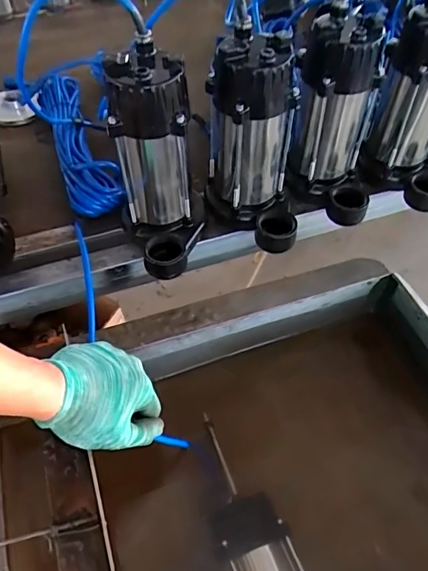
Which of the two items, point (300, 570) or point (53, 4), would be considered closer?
point (300, 570)

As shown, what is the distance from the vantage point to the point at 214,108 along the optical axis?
576 mm

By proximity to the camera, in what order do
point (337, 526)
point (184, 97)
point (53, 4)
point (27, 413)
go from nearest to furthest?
1. point (27, 413)
2. point (184, 97)
3. point (337, 526)
4. point (53, 4)

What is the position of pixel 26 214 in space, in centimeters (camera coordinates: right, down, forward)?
(-29.3, -11.0, 71.0)

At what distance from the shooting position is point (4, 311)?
613 millimetres

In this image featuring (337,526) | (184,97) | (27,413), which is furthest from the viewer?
(337,526)

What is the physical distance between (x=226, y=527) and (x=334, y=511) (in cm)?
14.3

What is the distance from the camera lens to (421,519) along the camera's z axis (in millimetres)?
552

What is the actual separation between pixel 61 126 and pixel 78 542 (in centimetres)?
58.3

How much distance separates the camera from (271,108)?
1.756ft

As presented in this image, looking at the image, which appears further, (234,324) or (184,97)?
(234,324)

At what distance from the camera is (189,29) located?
3.411ft

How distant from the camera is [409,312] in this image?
61.6cm

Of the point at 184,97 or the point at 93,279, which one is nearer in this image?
the point at 184,97

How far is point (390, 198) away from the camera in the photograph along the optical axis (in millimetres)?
736

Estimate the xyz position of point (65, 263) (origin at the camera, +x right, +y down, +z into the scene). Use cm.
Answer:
(-20.4, -3.1, 62.8)

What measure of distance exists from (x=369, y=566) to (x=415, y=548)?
0.195 feet

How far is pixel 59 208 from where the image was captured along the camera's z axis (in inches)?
27.73

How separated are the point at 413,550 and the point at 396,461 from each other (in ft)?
0.325

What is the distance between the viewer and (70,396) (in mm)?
410

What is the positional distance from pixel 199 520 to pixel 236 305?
264 mm

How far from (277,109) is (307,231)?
0.231 m

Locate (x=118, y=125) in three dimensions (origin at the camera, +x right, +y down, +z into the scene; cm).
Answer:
(-10.6, -17.7, 50.4)
